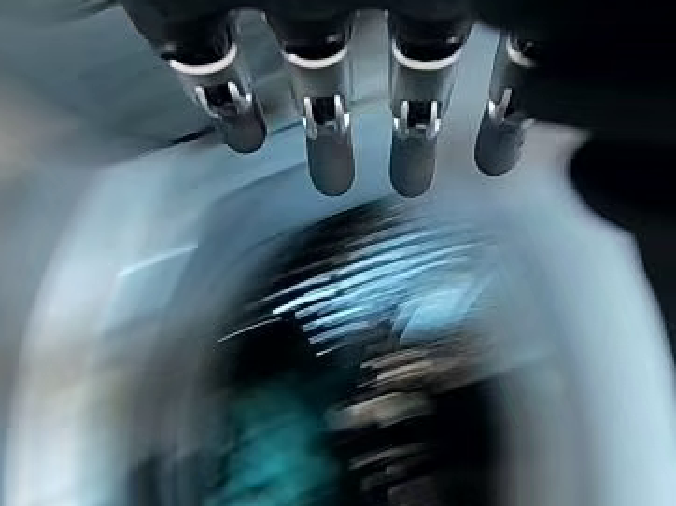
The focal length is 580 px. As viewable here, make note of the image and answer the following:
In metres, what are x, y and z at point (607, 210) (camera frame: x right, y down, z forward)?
(0.035, -0.006, 0.074)

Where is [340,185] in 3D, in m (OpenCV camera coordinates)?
(0.001, -0.021, 0.188)

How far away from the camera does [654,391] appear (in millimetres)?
195

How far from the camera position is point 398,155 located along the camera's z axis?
178 mm

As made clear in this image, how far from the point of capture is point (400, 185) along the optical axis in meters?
0.186

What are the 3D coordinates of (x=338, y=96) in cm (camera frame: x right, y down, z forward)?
(0.1, -4.1, 16.1)

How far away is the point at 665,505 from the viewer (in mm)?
180

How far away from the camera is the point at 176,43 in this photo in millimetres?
112

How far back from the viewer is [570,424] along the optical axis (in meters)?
0.222

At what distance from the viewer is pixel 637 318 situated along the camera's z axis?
0.208 m

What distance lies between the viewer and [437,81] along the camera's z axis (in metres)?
0.144

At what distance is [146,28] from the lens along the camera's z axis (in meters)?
0.103
